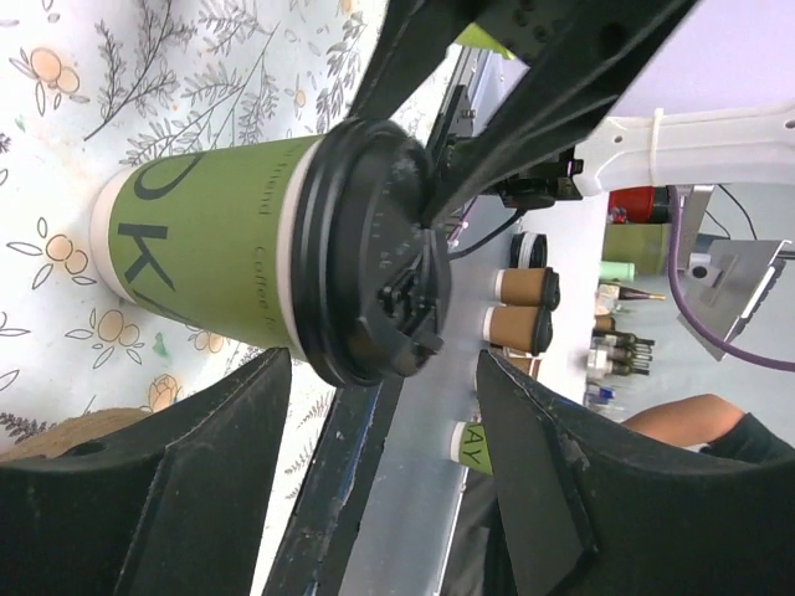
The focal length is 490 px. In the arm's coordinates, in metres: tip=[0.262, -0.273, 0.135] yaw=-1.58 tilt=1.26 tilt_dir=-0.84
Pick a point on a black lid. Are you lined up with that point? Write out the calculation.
Black lid: pixel (370, 272)
Going straight down, the gripper lands at: (383, 361)
Gap right in the picture: about -0.008 m
Gap up in the picture: about 0.028 m
Picture right, in the arm's axes = (cos(yaw), sin(yaw)) = (cos(-1.58), sin(-1.58)) = (-0.009, -1.000)
Picture up, in the arm's axes = (-sin(yaw), cos(yaw)) = (1.000, -0.009)
Move = gap right * picture right + gap up * picture up = -0.008 * (-0.009, -1.000) + 0.028 * (1.000, -0.009) = (0.028, 0.008) m
Target = tip + move = (0.262, -0.273) + (0.028, 0.008) = (0.290, -0.265) m
Distance to move = sqrt(0.028^2 + 0.008^2) = 0.029 m
Lined up (within 0.02 m)? 0.029 >= 0.02, so no
